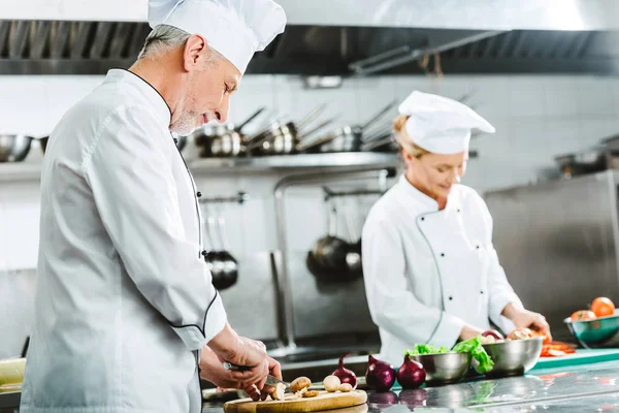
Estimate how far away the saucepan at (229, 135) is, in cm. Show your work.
Endpoints: (194, 135), (265, 109)
Real size ≈ 35.4 cm
Size in pixels = √((265 - 194)² + (135 - 109)²) = 76 px
Focal length ≈ 910 px
Distance from the camera = focal length × real size / size in pixels = 910 × 35.4 / 76 = 423.9 cm
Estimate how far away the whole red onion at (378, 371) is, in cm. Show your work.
Endpoints: (380, 359), (380, 392)
Real size ≈ 7.8 cm
Size in pixels = 392 - 359 = 33 px
Distance from the camera = focal length × real size / size in pixels = 910 × 7.8 / 33 = 215.1 cm
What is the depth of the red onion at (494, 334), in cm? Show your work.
Endpoints: (482, 333), (504, 338)
Real size ≈ 6.0 cm
Size in pixels = √((504 - 482)² + (338 - 333)²) = 23 px
Distance from the camera = focal length × real size / size in pixels = 910 × 6.0 / 23 = 237.4 cm
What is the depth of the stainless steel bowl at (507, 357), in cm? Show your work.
Endpoints: (483, 345), (543, 341)
Real size ≈ 15.2 cm
Size in pixels = √((543 - 483)² + (345 - 341)²) = 60 px
Distance from the camera = focal length × real size / size in pixels = 910 × 15.2 / 60 = 230.5 cm
